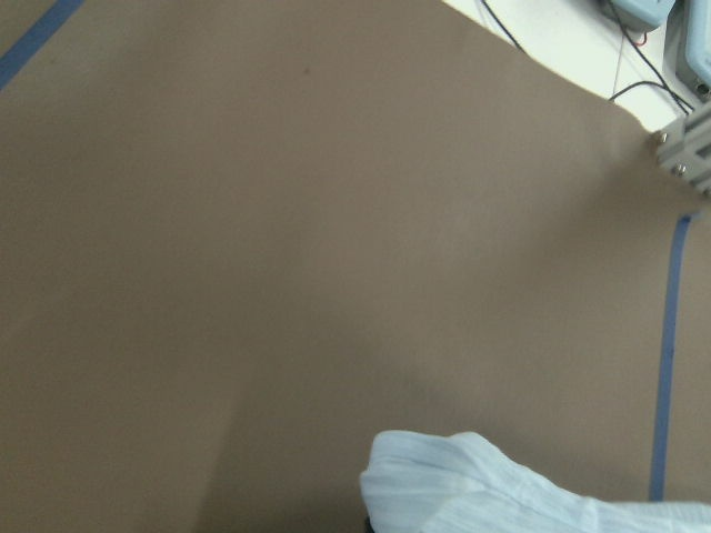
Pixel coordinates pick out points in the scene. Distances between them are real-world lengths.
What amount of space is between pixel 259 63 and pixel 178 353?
0.168 meters

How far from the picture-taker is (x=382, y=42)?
32.8 centimetres

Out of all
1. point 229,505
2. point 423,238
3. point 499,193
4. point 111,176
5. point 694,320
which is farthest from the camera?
point 694,320

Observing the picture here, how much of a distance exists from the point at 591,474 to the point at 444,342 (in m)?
0.108

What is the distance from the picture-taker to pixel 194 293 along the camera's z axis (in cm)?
23.8

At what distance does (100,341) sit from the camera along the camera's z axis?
21.8 cm

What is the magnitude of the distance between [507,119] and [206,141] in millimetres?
198

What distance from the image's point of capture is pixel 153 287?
0.232m

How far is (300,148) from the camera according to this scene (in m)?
0.283

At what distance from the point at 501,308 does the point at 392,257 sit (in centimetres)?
7.0

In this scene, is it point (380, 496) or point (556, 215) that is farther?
point (556, 215)

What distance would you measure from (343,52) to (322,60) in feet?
0.054

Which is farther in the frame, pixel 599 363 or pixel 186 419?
pixel 599 363

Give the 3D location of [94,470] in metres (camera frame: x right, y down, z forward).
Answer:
(-0.102, 0.079, 0.202)

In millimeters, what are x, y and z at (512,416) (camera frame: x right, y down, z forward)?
(82, 78, 272)

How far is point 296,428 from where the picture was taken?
0.233m

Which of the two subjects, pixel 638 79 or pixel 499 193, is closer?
pixel 499 193

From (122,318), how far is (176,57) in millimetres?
143

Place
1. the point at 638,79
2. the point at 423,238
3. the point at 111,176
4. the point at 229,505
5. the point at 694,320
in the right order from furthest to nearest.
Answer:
the point at 638,79, the point at 694,320, the point at 423,238, the point at 111,176, the point at 229,505

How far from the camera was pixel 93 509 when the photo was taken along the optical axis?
0.198 metres

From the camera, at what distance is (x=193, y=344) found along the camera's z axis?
0.230m

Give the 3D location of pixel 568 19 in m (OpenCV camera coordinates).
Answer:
(0.239, -0.282, 0.581)

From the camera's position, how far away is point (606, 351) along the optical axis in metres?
0.309
